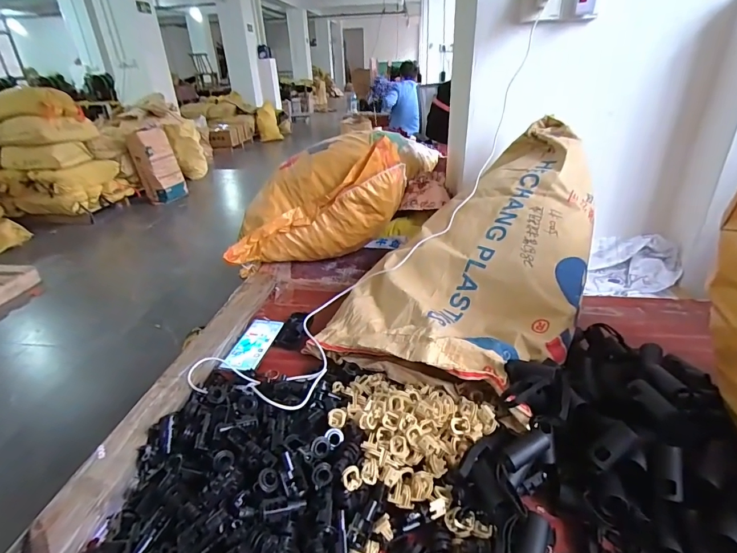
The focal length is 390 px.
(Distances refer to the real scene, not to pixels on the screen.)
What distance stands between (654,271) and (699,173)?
10.66 inches

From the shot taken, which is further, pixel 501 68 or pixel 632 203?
pixel 632 203

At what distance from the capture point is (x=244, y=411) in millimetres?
577

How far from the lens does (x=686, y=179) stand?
3.518 ft

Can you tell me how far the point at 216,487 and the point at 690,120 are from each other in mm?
1343

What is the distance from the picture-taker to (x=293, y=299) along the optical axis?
3.313 feet

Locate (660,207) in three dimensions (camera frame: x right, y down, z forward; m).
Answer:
(0.862, -0.204, 1.162)

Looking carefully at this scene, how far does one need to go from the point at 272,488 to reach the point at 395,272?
0.471m

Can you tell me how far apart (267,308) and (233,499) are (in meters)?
0.520

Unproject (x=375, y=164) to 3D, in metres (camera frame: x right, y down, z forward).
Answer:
(0.016, -0.264, 0.930)

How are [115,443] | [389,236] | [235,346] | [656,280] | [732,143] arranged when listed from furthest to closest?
1. [389,236]
2. [656,280]
3. [732,143]
4. [235,346]
5. [115,443]

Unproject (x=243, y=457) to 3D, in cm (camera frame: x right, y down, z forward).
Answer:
(-16.6, 24.0, 52.3)

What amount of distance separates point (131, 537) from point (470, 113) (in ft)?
3.676

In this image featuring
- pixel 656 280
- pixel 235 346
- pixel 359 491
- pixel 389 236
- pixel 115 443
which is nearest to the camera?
pixel 359 491

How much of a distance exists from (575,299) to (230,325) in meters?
0.685

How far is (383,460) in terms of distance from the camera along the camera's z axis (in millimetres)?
515

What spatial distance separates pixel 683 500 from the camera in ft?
1.524

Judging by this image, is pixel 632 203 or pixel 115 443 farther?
pixel 632 203

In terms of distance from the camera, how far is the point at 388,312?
2.493ft

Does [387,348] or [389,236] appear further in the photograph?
[389,236]

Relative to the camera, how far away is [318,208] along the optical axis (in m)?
1.029

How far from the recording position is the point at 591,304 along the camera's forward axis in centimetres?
95.6

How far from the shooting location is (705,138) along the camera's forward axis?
99.8cm
